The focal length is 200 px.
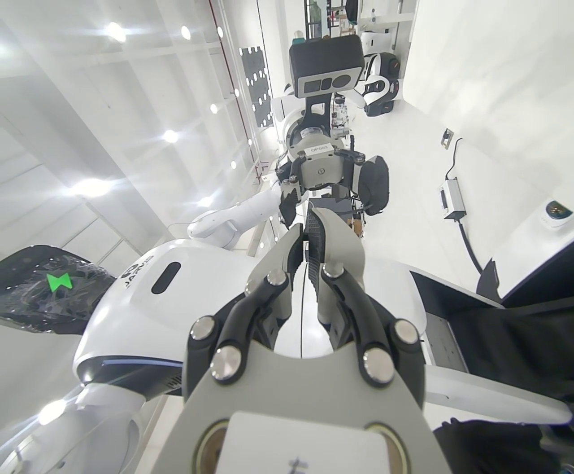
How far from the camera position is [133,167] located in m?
4.096

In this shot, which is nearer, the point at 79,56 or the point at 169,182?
the point at 79,56

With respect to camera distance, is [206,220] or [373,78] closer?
[206,220]

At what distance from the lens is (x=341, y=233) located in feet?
0.329

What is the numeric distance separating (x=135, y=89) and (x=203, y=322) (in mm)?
5971

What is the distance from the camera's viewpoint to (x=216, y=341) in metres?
0.069

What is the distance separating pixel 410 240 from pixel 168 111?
5834mm

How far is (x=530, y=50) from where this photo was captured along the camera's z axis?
0.209m

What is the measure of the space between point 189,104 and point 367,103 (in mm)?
5014

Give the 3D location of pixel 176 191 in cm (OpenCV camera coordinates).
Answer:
(-318.6, -75.0, 498.3)

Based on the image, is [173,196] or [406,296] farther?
[173,196]

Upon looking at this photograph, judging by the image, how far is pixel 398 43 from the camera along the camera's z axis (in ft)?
8.059

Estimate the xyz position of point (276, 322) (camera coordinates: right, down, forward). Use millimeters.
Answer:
(-12, 43, 85)

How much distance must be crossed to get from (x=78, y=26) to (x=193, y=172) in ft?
9.754

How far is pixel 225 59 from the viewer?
254.91 inches

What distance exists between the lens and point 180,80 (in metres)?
5.029

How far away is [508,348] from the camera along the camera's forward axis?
0.447m

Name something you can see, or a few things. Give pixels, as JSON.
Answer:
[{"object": "zip tie", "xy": [302, 311]}]
